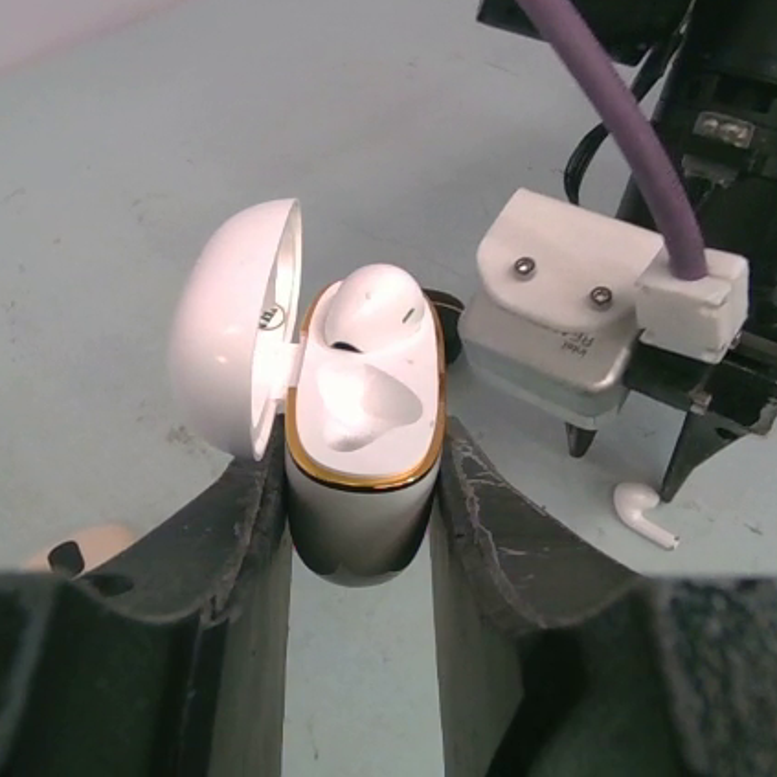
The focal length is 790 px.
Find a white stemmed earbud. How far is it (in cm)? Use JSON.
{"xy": [634, 496], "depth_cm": 32.8}
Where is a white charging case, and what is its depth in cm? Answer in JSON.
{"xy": [256, 368], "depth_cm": 10.2}
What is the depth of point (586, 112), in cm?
53.7
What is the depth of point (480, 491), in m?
0.103
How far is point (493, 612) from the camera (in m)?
0.063
